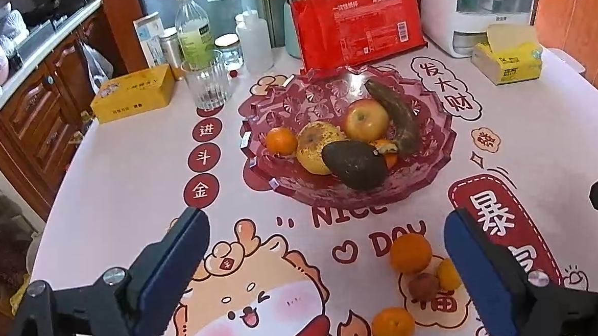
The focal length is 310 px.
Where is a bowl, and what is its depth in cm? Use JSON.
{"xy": [320, 95], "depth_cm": 50.2}
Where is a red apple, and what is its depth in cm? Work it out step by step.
Pixel: (365, 118)
Edges: (345, 116), (389, 123)
Size in the image = √((389 - 345)² + (123 - 116)²) = 45 px
Real size ≈ 6.2 cm
Depth = focal length × real size / size in the image = 310 × 6.2 / 45 = 42.7 cm
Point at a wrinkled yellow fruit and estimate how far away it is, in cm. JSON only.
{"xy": [448, 277], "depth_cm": 27.7}
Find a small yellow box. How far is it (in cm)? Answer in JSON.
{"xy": [144, 90], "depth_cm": 55.3}
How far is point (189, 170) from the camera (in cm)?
44.6
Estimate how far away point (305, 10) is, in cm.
54.0
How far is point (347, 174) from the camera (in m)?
0.354
